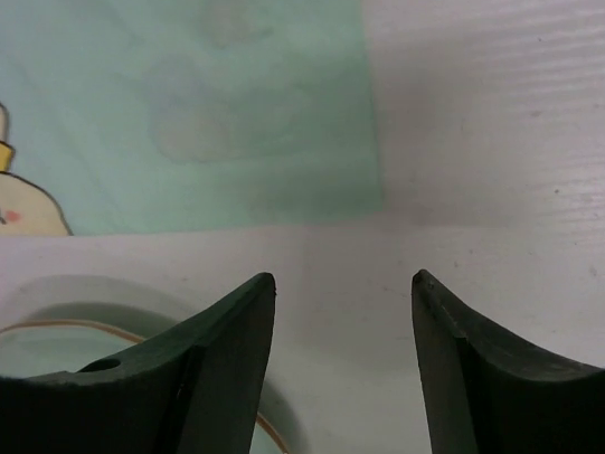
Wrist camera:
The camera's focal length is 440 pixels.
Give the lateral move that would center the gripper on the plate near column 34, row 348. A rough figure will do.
left by 179 mm
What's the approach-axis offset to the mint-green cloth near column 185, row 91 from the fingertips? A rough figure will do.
~59 mm
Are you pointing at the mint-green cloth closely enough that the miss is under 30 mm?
no
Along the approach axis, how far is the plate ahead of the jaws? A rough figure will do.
~25 mm
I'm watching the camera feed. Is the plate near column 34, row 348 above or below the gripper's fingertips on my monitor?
below
